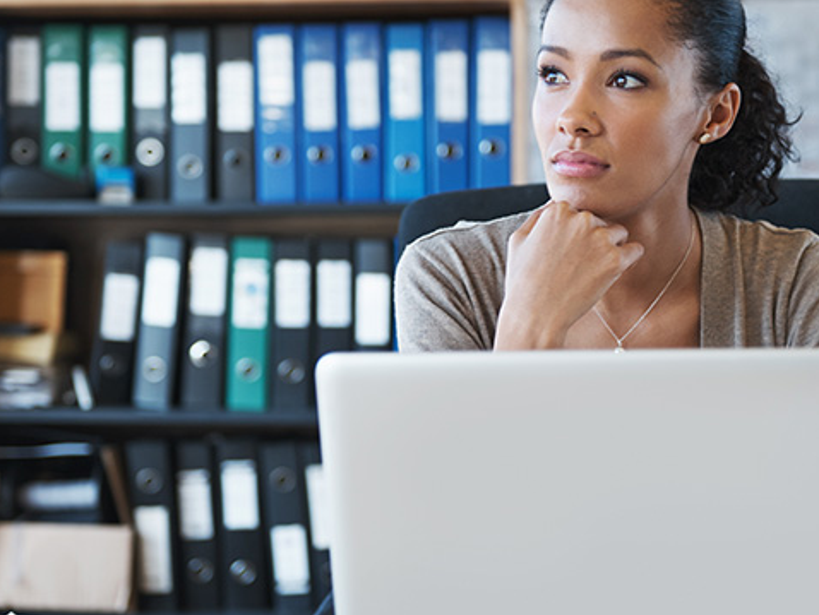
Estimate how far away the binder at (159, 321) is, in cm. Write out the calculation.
Edge pixels: (166, 233), (152, 409)
Physical size: about 37.1 cm
Size in the image = sqrt((166 - 152)^2 + (409 - 233)^2) = 177 px
Focal length: about 1280 px
Depth = focal length * physical size / size in the image = 1280 * 37.1 / 177 = 268.3 cm
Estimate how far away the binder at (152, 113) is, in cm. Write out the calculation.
Edge pixels: (148, 26), (150, 200)
Physical size: about 36.3 cm
Size in the image = sqrt((150 - 148)^2 + (200 - 26)^2) = 174 px
Depth = focal length * physical size / size in the image = 1280 * 36.3 / 174 = 267.0 cm
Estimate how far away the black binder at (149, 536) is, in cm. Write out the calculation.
Edge pixels: (147, 440), (161, 611)
Physical size: about 36.7 cm
Size in the image = sqrt((161 - 147)^2 + (611 - 440)^2) = 172 px
Depth = focal length * physical size / size in the image = 1280 * 36.7 / 172 = 273.1 cm
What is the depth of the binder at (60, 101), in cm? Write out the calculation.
Edge pixels: (63, 24), (62, 175)
Physical size: about 31.5 cm
Size in the image = sqrt((63 - 62)^2 + (175 - 24)^2) = 151 px
Depth = focal length * physical size / size in the image = 1280 * 31.5 / 151 = 267.0 cm
